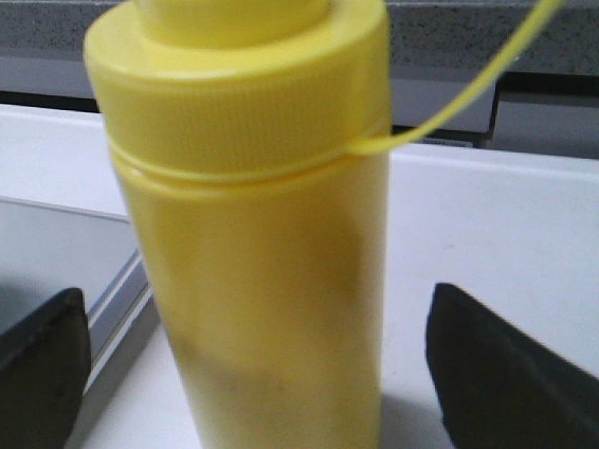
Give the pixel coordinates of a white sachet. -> I can't spot any white sachet.
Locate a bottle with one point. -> (x=251, y=207)
